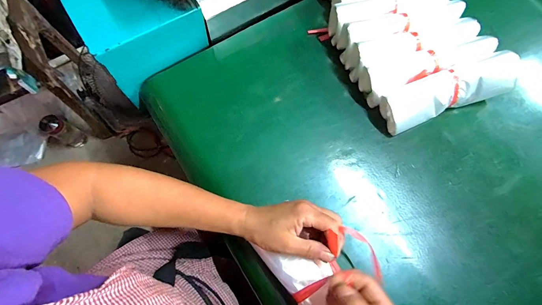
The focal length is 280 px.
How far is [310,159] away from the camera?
430 millimetres

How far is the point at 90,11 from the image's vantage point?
1.329 ft

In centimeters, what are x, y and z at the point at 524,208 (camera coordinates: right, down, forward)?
(36.8, 8.1, 40.5)

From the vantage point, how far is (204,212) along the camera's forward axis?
0.332 metres

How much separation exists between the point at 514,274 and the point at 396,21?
40.1 centimetres

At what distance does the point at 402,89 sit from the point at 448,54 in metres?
0.088

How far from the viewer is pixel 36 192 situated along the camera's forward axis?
0.251 m

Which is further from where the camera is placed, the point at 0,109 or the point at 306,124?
the point at 0,109

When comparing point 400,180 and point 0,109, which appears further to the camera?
point 0,109

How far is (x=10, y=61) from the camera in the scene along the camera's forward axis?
64.9cm

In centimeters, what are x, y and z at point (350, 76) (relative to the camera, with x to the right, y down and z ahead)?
(13.5, -12.7, 46.9)

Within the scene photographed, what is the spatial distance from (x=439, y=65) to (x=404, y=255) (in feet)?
0.940

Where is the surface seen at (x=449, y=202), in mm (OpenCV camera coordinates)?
(260, 73, 406)

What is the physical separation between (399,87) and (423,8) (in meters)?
0.142

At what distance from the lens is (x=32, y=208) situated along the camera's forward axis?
238mm

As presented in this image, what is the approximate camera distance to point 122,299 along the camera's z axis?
0.795 feet

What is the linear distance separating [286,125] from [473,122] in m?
0.299

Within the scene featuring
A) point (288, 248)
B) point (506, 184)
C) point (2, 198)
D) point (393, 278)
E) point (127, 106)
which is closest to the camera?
point (2, 198)

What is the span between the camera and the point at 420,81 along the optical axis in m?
0.419

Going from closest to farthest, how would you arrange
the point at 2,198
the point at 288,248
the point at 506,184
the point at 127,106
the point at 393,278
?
the point at 2,198 → the point at 288,248 → the point at 393,278 → the point at 506,184 → the point at 127,106

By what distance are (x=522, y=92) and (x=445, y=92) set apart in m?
0.157

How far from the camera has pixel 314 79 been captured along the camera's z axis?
0.477m

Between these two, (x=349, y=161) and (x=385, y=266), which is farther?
(x=349, y=161)
